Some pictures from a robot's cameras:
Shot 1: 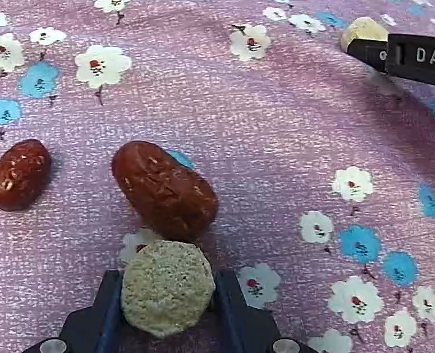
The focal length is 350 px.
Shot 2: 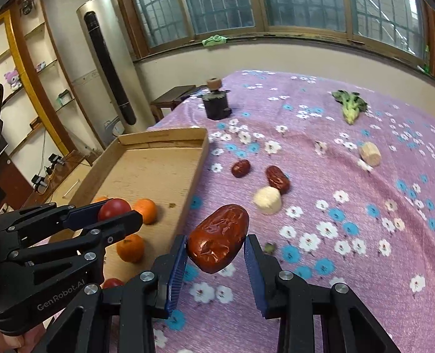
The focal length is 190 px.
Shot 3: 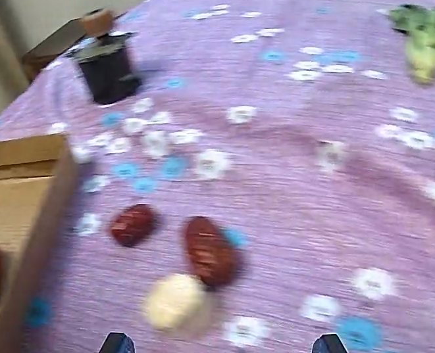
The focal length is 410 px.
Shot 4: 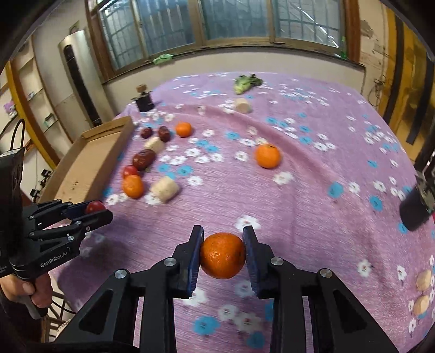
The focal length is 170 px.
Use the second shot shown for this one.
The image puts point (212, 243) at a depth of 0.10 m.
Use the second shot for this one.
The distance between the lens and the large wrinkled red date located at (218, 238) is 0.10 m.
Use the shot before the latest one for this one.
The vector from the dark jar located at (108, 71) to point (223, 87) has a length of 0.11 m.
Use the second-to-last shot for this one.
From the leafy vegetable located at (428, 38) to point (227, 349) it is 0.34 m.
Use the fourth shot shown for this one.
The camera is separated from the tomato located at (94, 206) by 0.16 m.
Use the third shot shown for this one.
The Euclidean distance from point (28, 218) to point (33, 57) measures 1.38 m.
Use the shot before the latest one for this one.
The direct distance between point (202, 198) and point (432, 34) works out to 0.29 m.
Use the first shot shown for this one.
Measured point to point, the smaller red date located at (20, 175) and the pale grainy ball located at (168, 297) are 0.07 m apart.
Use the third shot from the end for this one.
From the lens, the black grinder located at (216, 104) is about 0.40 m away.
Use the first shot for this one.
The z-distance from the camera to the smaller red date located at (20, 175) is 0.12 m.
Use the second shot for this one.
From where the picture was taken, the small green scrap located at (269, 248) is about 0.19 m away.
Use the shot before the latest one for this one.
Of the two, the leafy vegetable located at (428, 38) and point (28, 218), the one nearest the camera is point (28, 218).
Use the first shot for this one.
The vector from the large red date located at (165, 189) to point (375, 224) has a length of 0.10 m.
